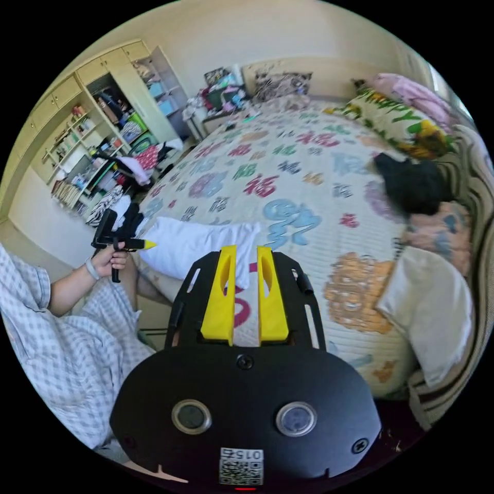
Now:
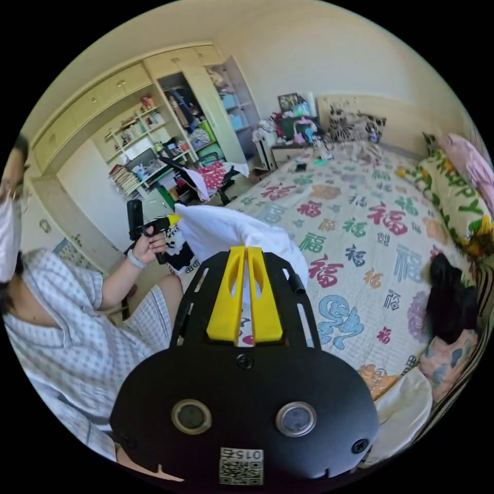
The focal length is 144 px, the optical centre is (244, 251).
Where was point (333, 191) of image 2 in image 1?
[262, 134]
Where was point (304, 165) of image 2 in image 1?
[233, 125]
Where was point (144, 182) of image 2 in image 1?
[85, 189]
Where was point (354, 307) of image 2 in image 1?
[302, 204]
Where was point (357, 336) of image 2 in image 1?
[317, 227]
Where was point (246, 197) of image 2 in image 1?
[181, 163]
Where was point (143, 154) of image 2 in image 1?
[79, 163]
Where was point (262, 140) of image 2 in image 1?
[192, 117]
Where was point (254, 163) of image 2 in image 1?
[190, 142]
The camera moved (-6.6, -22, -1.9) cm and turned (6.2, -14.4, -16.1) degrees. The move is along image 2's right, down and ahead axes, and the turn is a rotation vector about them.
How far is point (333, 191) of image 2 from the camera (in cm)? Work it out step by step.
In image 1: (262, 134)
Lens distortion: too large to triangulate
Estimated depth ~ 78.7 cm
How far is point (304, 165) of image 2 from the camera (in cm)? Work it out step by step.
In image 1: (233, 125)
Lens distortion: too large to triangulate
Estimated depth ~ 117.4 cm
